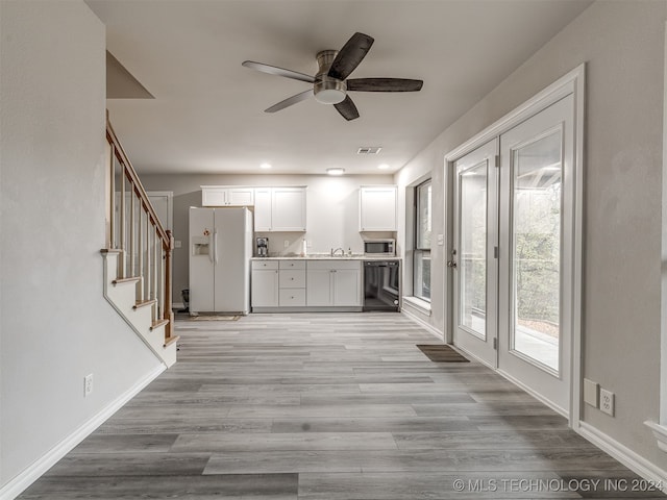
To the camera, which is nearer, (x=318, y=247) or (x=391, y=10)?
(x=391, y=10)

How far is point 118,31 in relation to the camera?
229 centimetres

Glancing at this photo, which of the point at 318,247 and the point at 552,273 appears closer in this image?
the point at 552,273

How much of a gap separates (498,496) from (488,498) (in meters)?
0.05

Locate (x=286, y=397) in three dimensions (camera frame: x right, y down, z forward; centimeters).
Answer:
(-34, 104, 260)

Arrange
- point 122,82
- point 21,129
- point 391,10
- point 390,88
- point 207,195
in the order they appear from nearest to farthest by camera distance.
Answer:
point 21,129 < point 391,10 < point 390,88 < point 122,82 < point 207,195

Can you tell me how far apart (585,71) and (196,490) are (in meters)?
2.93

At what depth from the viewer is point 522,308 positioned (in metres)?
2.80

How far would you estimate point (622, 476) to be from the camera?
171 cm

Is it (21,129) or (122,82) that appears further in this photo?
(122,82)

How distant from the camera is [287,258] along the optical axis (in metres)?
6.20

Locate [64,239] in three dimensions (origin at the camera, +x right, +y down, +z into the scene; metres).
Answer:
(-1.37, -0.06, 1.87)

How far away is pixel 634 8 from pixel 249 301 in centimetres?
561

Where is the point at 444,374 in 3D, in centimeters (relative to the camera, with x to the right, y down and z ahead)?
(94, 105, 310)

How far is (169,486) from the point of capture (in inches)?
63.8

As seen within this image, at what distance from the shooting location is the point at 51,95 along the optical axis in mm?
1777

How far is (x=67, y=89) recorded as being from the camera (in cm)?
189

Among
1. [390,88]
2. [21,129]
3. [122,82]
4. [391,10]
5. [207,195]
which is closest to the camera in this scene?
[21,129]

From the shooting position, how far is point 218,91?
3141 millimetres

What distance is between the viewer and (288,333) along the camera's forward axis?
4.59 meters

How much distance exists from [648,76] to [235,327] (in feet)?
15.4

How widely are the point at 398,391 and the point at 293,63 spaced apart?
2.56m

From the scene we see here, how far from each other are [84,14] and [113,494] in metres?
2.44
